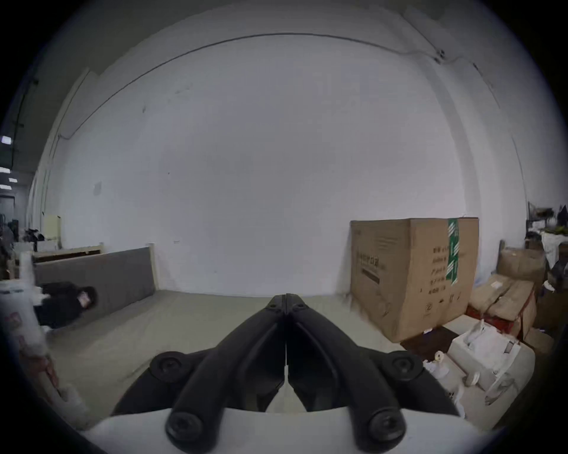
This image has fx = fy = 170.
<question>Where along the depth axis is the point at (260, 191), counting from the camera?
a: 53.6 centimeters b: 13.1 centimeters c: 26.5 centimeters d: 108.1 centimeters</question>
<answer>d: 108.1 centimeters</answer>
<question>Need depth of the point at (300, 239) from the camera.
a: 54.3 centimeters b: 108.1 centimeters</question>
<answer>b: 108.1 centimeters</answer>
<question>depth from camera for the point at (183, 132)
a: 108.5 centimeters b: 65.7 centimeters</question>
<answer>a: 108.5 centimeters</answer>
<question>Any idea how far the point at (166, 232) is from the point at (300, 239)?
a: 101.6 centimeters b: 179.0 centimeters c: 315.1 centimeters</question>
<answer>a: 101.6 centimeters</answer>
<question>What is the distance between the camera and the point at (272, 273)?
a: 68.4 centimeters b: 108.7 centimeters c: 43.1 centimeters</question>
<answer>b: 108.7 centimeters</answer>
